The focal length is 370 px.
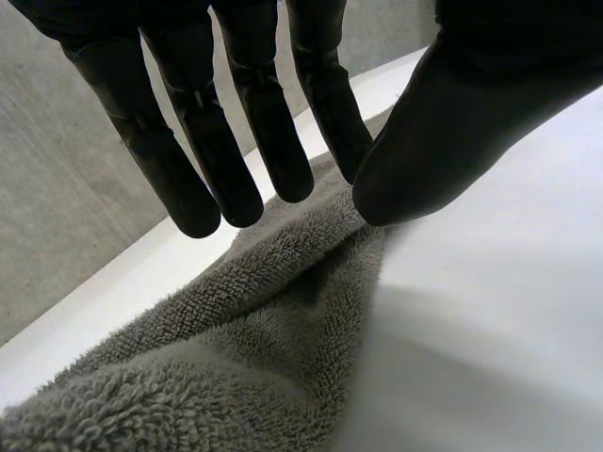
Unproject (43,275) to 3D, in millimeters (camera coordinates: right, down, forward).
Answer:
(-415, 74, 588)

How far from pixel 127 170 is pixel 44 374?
370 millimetres

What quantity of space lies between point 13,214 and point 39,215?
0.105 ft

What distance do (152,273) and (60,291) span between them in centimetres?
22.4

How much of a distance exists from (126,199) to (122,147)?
0.303 ft

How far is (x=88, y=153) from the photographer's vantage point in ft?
2.041

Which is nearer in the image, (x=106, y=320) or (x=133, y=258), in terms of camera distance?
(x=106, y=320)

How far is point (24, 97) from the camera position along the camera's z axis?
0.569m

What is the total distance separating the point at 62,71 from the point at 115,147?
13.9 centimetres

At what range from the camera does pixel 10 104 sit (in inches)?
22.00

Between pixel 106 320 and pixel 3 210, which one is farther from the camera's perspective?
pixel 3 210

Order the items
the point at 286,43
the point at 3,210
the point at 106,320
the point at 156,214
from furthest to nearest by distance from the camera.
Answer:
1. the point at 286,43
2. the point at 156,214
3. the point at 3,210
4. the point at 106,320

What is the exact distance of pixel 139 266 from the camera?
544 mm

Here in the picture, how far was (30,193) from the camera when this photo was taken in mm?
575

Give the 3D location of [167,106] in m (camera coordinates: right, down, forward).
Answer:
(-0.258, -0.233, 0.702)

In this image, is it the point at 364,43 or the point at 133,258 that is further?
the point at 364,43

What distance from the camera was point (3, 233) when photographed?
21.91 inches

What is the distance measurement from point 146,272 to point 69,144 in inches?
11.01

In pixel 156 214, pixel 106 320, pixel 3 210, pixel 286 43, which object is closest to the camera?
pixel 106 320

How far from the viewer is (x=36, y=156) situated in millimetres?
579

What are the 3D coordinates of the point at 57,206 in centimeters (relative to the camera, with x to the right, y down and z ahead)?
(-39.9, -3.7, 59.7)

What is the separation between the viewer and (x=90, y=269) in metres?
0.627

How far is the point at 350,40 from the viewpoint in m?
0.954
